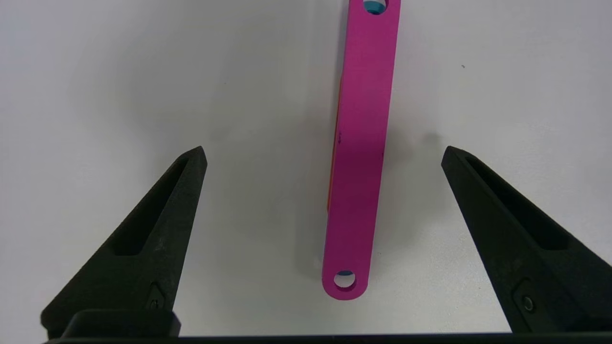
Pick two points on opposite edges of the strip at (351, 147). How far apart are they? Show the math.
Actual span ≈ 2.0 cm
Edges: (333, 146), (384, 151)
Span in pixels = √((384 - 333)² + (151 - 146)²) = 51 px
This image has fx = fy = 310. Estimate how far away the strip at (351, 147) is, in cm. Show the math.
Distance = focal length × actual span / span in pixels = 310 × 2.0 / 51 = 12.2 cm
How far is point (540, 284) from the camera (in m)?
0.071
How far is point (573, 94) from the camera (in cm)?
13.4
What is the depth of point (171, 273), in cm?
8.5
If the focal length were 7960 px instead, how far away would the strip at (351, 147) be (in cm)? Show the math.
Distance = focal length × actual span / span in pixels = 7960 × 2.0 / 51 = 312.2 cm
